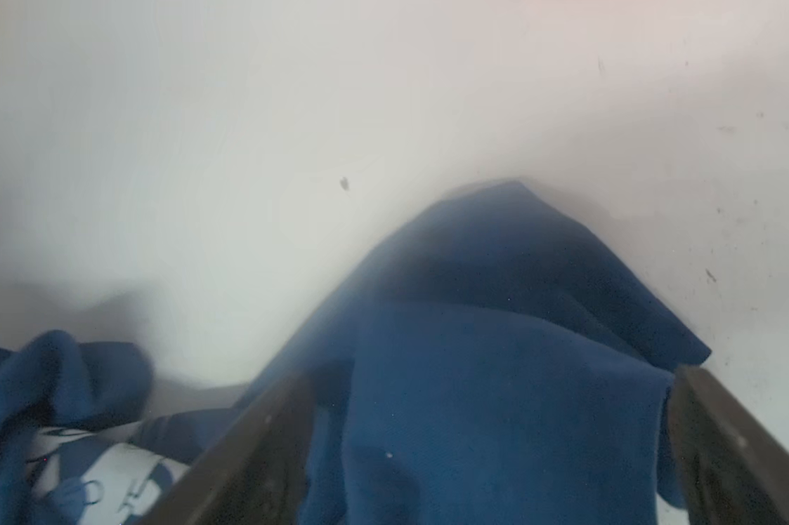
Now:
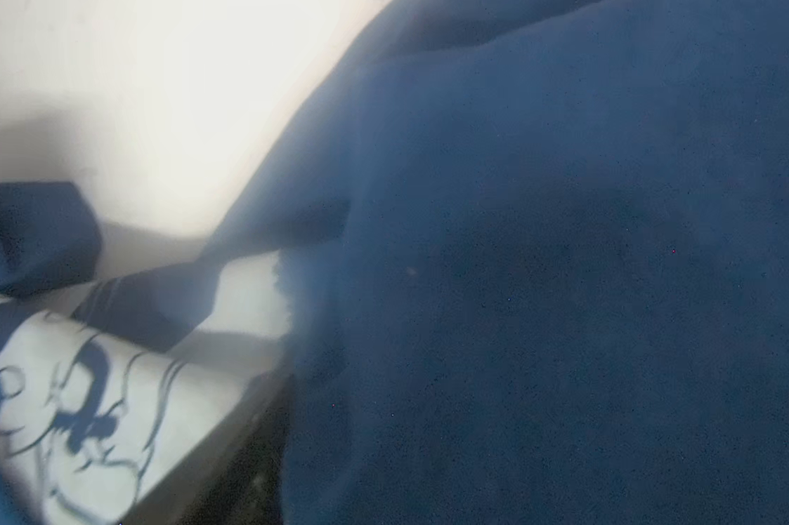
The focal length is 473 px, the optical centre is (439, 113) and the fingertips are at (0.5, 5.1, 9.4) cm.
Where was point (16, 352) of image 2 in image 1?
[100, 470]
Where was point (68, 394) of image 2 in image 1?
[140, 502]
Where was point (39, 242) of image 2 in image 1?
[113, 386]
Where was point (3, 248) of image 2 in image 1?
[92, 389]
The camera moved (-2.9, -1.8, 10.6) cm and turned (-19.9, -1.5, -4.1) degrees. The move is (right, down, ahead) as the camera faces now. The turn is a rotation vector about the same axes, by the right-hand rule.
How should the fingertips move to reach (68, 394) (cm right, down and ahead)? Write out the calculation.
In image 1: (140, 502)
Lens distortion: small, but non-square pixels can throw off triangulation
Depth by eye ≈ 13.1 cm
Right of the camera ≈ -10.3 cm
Down from the camera ≈ 7.3 cm
From the fingertips = (right, down, depth) − fingertips = (-10.3, 7.3, 13.1) − (0.5, 5.1, 9.4) = (-10.8, 2.2, 3.7) cm
Is that point where the fingertips would close? no
